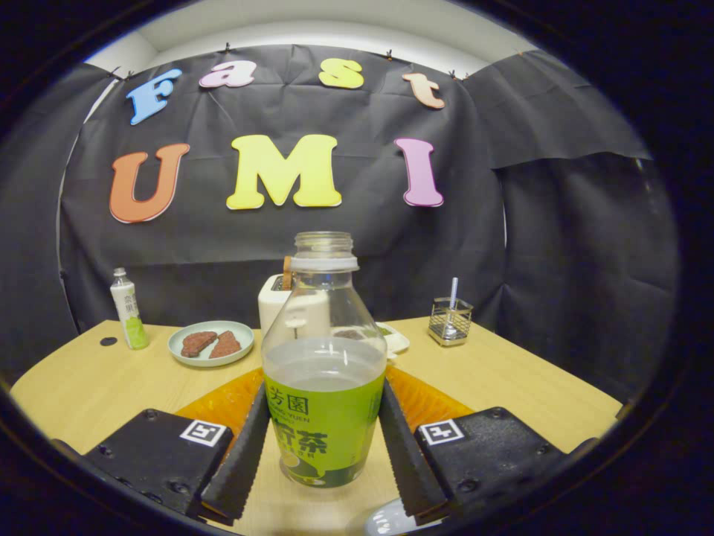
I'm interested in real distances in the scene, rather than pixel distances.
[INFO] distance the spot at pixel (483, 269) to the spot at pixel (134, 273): 49 inches
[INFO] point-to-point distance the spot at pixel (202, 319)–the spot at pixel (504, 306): 45 inches
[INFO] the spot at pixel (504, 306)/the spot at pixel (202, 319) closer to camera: the spot at pixel (202, 319)
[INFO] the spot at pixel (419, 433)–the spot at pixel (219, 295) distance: 26 inches
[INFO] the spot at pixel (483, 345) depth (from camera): 19 inches
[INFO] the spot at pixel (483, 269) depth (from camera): 34 inches
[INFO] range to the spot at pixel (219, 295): 23 inches
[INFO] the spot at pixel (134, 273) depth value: 19 inches
